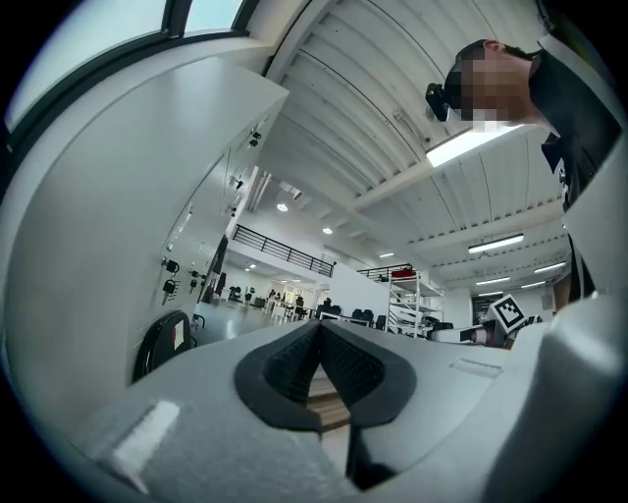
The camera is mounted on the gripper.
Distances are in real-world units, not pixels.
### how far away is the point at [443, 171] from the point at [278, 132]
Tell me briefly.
Close to 2.20 metres.

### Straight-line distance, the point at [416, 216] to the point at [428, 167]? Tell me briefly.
The distance is about 1.23 metres.

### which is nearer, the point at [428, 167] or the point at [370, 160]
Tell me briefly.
the point at [428, 167]

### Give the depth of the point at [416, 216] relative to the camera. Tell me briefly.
About 2.39 metres from the camera.

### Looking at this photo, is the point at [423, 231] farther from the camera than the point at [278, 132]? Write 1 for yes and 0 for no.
1

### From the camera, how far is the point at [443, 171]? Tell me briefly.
Looks like 1.47 metres.

